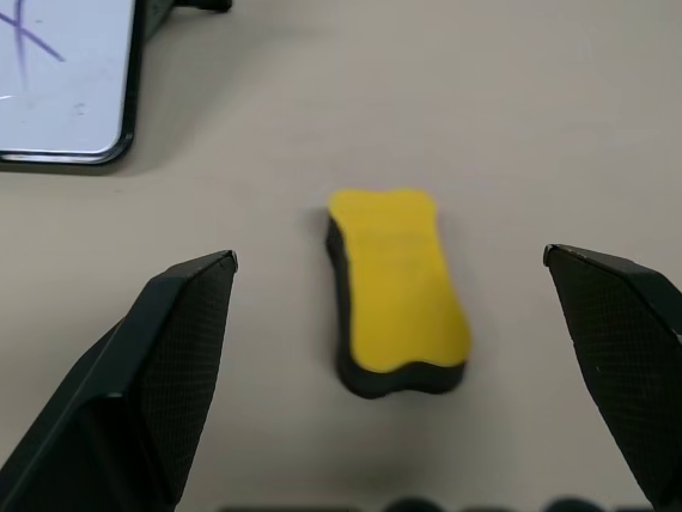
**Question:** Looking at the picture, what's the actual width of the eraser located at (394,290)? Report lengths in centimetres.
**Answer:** About 3.9 cm.

